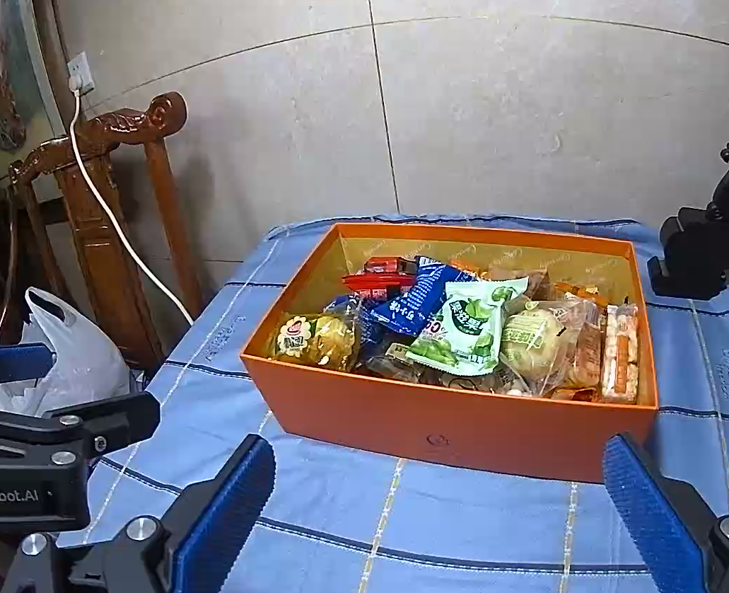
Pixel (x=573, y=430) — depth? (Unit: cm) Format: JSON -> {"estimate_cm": 27.6}
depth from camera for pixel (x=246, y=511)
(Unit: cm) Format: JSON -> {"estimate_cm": 9.6}
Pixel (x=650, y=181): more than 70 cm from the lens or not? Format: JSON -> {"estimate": false}
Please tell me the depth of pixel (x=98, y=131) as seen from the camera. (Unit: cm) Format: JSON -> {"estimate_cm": 60.5}
